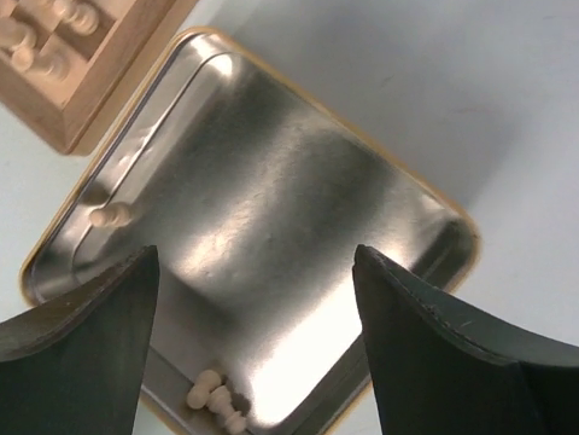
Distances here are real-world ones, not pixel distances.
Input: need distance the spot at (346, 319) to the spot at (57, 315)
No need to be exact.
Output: Around 212 mm.
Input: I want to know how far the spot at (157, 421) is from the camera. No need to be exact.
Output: Around 311 mm.
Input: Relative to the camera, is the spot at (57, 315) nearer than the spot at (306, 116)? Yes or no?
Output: Yes.
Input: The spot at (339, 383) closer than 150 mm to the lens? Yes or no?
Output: No.
